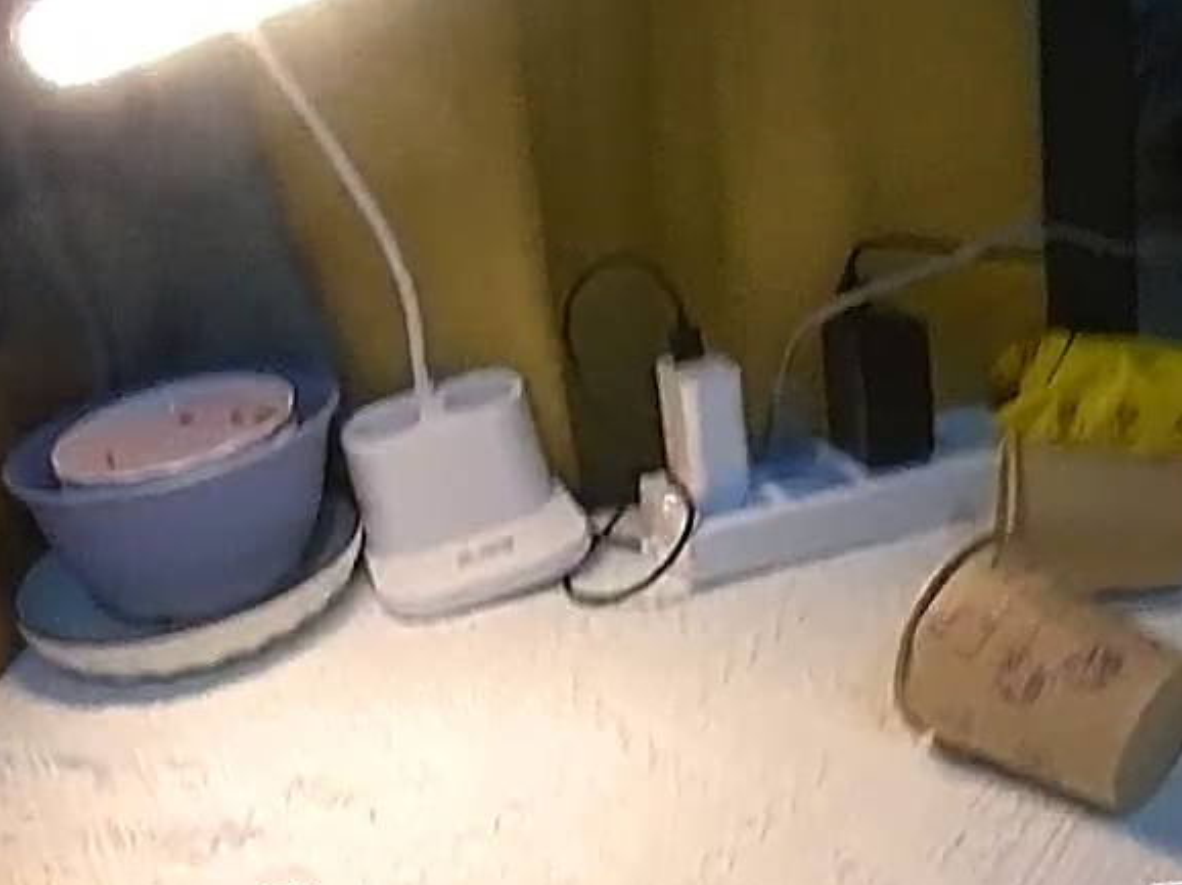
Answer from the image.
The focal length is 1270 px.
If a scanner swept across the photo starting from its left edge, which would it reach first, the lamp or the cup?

the lamp

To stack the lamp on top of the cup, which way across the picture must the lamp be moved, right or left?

right

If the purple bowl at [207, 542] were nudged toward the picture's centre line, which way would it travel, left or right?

right

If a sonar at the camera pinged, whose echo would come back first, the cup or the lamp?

the cup

